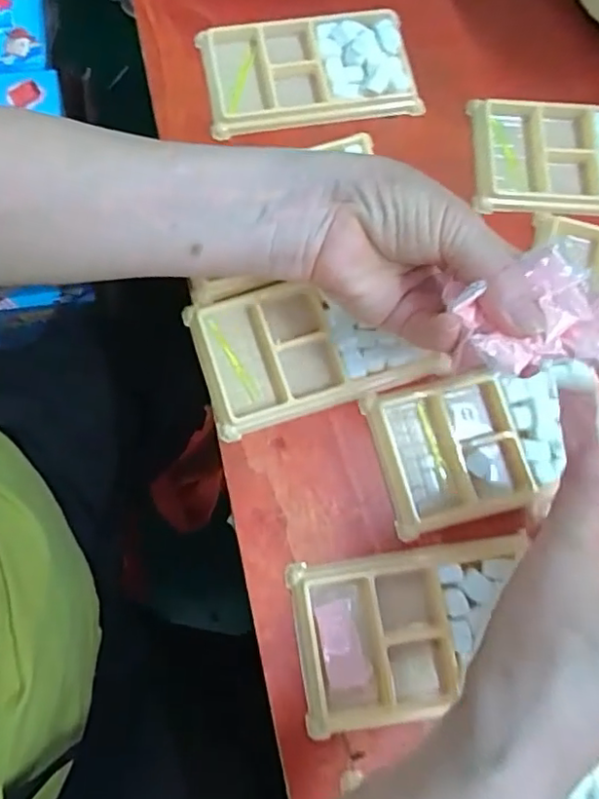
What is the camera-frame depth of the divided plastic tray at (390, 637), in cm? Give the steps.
Edge pixels: (284, 579), (524, 549)
True span across the view ≈ 12.3 cm
Apparent span = √((524 - 284)² + (579 - 549)²) = 242 px
Focal length ≈ 600 px
Depth = focal length × true span / apparent span = 600 × 12.3 / 242 = 30.5 cm
